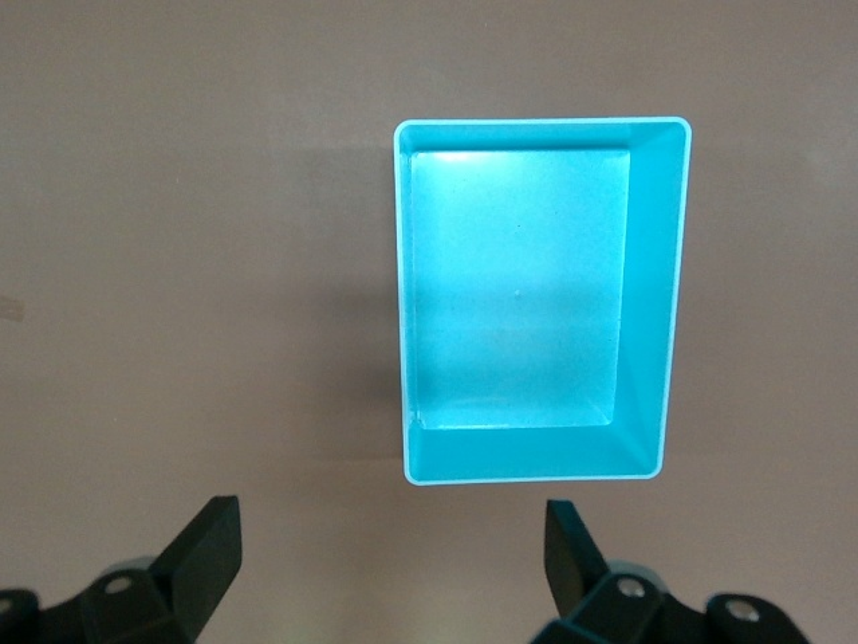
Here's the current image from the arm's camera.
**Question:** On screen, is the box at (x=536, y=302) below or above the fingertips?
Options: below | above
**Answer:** above

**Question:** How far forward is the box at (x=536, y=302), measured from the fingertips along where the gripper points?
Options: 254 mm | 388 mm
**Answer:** 388 mm

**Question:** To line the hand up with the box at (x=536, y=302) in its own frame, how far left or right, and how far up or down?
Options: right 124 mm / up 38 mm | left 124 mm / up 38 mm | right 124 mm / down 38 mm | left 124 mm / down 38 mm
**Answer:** right 124 mm / up 38 mm

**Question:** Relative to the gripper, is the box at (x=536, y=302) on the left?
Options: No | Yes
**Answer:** No

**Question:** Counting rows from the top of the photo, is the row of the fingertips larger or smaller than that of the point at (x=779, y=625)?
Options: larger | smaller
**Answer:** smaller

